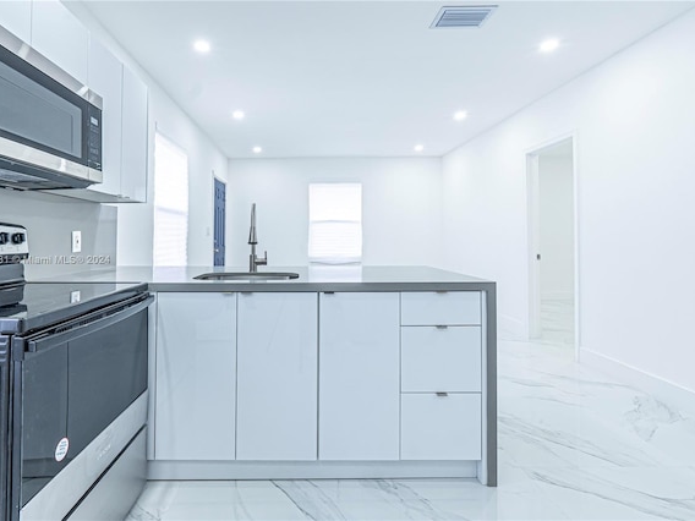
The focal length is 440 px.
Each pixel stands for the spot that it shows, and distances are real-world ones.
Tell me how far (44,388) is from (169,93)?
13.1 feet

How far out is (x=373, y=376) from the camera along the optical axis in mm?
1872

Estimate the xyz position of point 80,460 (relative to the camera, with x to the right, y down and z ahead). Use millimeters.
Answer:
(-768, 575, 1272)

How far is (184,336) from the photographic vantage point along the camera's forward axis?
184 cm

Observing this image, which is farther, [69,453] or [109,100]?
[109,100]

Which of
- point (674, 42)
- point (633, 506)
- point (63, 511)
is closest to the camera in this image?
point (63, 511)

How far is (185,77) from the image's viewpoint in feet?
13.2

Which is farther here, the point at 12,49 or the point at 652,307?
the point at 652,307

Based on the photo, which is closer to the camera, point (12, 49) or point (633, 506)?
point (12, 49)

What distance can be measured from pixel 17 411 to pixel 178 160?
4.25 metres

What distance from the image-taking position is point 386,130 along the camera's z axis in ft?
19.9

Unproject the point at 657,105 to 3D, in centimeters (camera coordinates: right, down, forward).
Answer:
(218, -109, 314)

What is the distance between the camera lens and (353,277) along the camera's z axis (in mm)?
2086

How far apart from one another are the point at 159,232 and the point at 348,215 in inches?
165

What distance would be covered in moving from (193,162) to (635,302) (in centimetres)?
481

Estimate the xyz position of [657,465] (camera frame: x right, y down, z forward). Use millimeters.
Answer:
(1497, 989, 2153)

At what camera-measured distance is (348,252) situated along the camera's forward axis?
314 inches

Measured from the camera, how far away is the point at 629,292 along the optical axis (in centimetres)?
341

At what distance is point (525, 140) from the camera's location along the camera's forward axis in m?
5.03

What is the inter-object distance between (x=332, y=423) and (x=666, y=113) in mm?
3065

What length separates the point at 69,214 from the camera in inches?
93.2

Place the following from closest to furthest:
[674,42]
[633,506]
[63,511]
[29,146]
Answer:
1. [63,511]
2. [29,146]
3. [633,506]
4. [674,42]

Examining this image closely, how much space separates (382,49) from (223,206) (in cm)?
481
